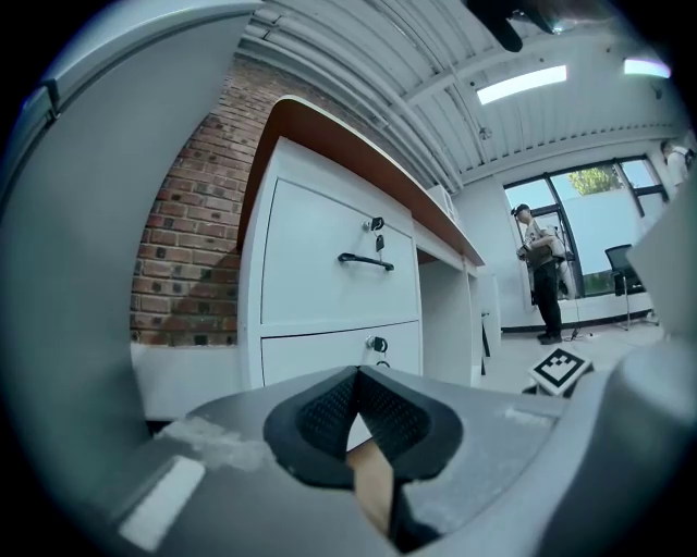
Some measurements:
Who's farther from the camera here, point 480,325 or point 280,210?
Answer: Point 480,325.
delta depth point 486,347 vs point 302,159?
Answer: 97.2cm.
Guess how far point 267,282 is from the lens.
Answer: 15.7cm.
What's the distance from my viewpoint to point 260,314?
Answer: 14.9cm.
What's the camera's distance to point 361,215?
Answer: 26.0cm.
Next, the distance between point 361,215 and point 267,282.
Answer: 18.2cm.
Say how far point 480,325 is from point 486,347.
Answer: 61.0cm.
